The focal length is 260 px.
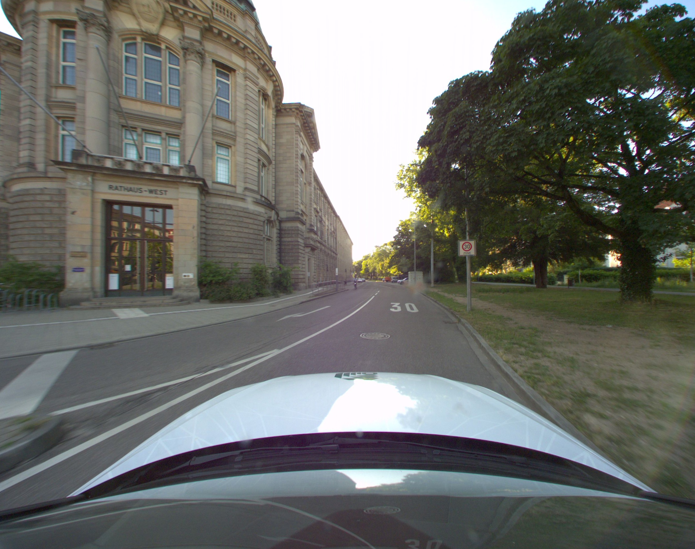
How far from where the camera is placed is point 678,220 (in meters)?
5.35

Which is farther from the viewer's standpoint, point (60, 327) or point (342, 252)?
point (342, 252)

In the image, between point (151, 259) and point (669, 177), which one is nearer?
point (669, 177)

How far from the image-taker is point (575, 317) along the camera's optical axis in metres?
8.27

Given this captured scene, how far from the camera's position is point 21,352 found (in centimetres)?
588

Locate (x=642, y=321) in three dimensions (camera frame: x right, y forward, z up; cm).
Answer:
(827, 716, -130)

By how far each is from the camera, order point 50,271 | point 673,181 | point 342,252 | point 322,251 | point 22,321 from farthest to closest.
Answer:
point 342,252 > point 322,251 > point 50,271 > point 22,321 > point 673,181

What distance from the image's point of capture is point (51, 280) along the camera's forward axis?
1314 cm

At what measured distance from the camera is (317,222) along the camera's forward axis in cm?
3845

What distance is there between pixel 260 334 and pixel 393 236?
149ft

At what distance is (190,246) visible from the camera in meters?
14.8

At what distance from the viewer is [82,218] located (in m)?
13.2

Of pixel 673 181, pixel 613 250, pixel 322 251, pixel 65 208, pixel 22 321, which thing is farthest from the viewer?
pixel 322 251

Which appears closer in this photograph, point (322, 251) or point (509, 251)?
point (509, 251)

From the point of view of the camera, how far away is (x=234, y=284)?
17.3 m

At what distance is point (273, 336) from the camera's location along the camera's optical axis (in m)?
6.68

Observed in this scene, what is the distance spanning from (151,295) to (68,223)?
5.48m

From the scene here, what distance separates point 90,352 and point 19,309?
10.7 meters

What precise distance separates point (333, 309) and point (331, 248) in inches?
1612

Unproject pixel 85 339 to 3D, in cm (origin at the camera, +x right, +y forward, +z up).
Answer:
(-681, 695, -167)

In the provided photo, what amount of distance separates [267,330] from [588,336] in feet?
26.2

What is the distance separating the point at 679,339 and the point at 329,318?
861 centimetres

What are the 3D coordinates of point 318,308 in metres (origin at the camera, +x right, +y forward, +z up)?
(-1.41, 12.81, -1.65)
